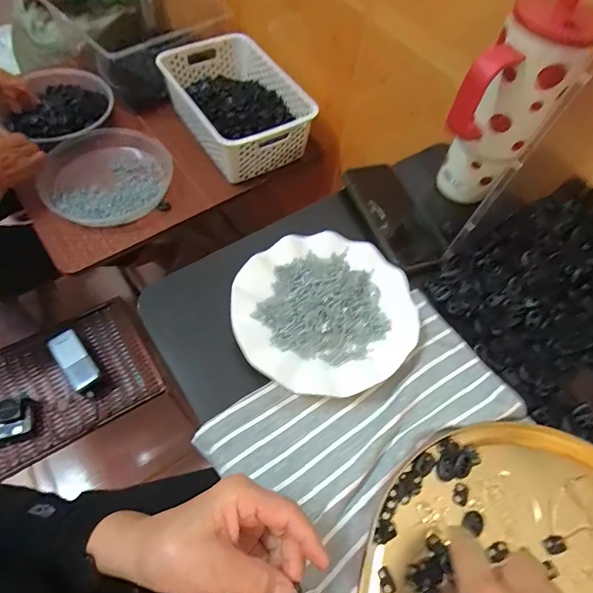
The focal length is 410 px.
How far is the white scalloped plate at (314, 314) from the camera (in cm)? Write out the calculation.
Edge pixels: (230, 314), (419, 314)
Real span ≈ 19.8 cm
Span in the image = 419 − 230 = 189 px
Distance from the camera = focal length × real span / span in the image = 410 × 19.8 / 189 = 43.0 cm
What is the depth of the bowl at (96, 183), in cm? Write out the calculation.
Edge pixels: (36, 178), (172, 178)
Real span ≈ 25.9 cm
Span in the image = 172 − 36 = 136 px
Distance from the camera = focal length × real span / span in the image = 410 × 25.9 / 136 = 78.1 cm
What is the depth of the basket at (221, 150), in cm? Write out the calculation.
Edge pixels: (194, 42), (287, 164)
Real span ≈ 31.7 cm
Span in the image = √((287 − 194)² + (164 − 42)²) = 153 px
Distance from the camera = focal length × real span / span in the image = 410 × 31.7 / 153 = 84.9 cm
